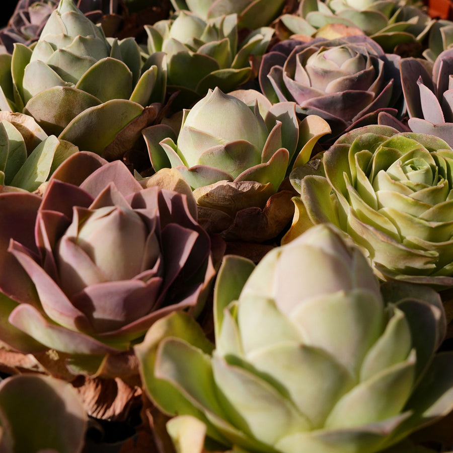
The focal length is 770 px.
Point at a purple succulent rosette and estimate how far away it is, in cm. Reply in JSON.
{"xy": [333, 78], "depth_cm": 38.8}
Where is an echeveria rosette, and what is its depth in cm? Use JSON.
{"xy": [235, 151], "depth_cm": 33.1}
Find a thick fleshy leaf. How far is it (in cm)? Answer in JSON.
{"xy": [256, 404], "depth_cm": 24.7}
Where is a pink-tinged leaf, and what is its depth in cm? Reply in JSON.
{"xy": [55, 333], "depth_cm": 26.8}
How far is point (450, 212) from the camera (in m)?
0.311
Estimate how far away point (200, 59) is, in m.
0.419
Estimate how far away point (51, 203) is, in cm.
29.2
